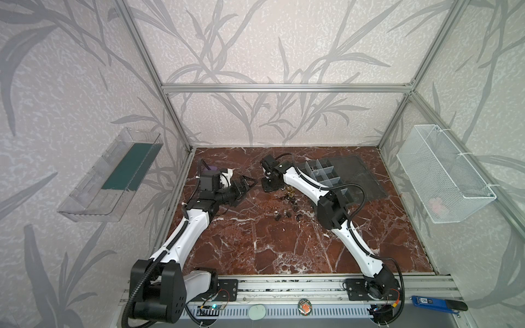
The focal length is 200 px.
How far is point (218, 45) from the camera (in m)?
0.844
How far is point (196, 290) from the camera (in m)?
0.563
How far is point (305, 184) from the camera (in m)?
0.703
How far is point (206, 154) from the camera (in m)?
1.215
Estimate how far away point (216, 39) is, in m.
0.828
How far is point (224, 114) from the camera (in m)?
1.108
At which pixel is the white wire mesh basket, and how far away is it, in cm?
(448, 194), 77.6 cm
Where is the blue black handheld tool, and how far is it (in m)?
(449, 306), 0.743 m
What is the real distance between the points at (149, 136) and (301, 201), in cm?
76.3
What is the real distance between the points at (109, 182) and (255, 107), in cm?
70.5
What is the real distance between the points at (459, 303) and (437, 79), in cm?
85.1
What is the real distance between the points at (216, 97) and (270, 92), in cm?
27.8
